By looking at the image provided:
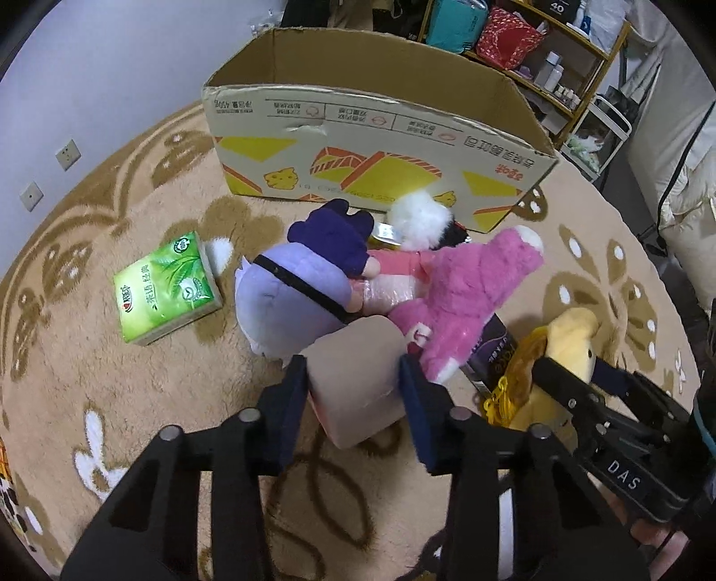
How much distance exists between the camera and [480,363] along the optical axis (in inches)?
6.88

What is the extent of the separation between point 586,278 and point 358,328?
309 mm

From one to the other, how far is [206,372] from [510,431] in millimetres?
171

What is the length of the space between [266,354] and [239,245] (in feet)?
0.291

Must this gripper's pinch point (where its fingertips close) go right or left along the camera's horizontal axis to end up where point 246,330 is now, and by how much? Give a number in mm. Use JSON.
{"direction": "left", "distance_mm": 63}

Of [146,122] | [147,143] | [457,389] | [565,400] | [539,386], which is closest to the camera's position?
[565,400]

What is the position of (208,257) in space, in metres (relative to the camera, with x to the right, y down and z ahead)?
(-0.111, -0.026, 0.187)

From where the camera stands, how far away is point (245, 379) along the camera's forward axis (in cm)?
16.1

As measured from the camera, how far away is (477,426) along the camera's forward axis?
0.070 metres

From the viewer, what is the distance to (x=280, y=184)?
20.1 cm

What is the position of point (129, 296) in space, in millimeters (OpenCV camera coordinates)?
(-148, 3, 136)

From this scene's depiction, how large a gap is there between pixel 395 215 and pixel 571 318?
14.9cm

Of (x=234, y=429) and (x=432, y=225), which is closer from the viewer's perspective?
(x=234, y=429)

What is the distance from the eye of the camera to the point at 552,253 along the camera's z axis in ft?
0.823

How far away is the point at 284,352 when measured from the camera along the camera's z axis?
0.505 ft

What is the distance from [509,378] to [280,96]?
8.54 inches

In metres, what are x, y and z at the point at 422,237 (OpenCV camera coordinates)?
(0.048, -0.039, 0.189)

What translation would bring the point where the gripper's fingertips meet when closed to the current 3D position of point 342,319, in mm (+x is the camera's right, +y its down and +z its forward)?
(-7, -19, 28)

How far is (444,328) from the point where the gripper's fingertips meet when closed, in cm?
4.9

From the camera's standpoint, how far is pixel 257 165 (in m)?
0.180

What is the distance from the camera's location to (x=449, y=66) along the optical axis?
19.5 centimetres

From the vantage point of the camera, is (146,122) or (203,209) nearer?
(203,209)

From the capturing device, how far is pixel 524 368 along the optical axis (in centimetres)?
14.0

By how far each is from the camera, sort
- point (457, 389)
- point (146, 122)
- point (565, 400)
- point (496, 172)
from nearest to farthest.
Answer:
point (565, 400) → point (496, 172) → point (457, 389) → point (146, 122)

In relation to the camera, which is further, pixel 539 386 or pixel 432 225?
pixel 432 225

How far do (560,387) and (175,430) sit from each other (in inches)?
7.13

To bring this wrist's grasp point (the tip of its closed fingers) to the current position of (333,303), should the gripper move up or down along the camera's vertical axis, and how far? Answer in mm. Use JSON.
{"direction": "up", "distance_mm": 29}
